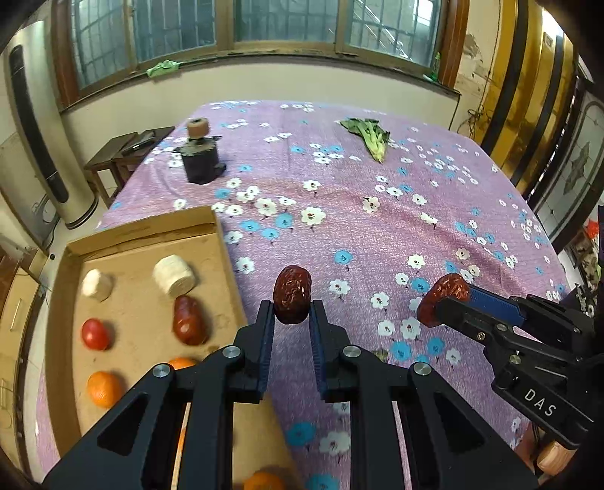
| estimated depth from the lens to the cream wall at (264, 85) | 40.2 in |
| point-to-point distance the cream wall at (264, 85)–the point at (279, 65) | 5.7 in |
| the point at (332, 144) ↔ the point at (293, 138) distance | 3.0 in |
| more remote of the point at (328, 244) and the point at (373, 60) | The point at (373, 60) |
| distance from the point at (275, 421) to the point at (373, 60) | 58.9 in |
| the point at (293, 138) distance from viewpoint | 16.4 in |
